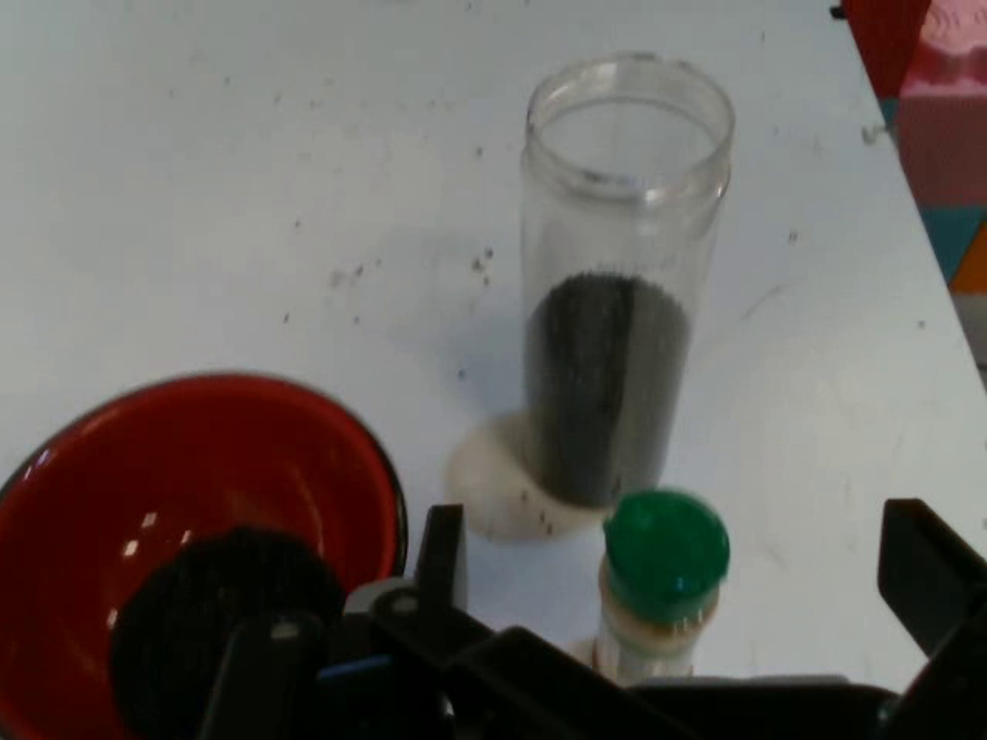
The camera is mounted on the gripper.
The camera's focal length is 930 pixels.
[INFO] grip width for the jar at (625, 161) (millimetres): 59
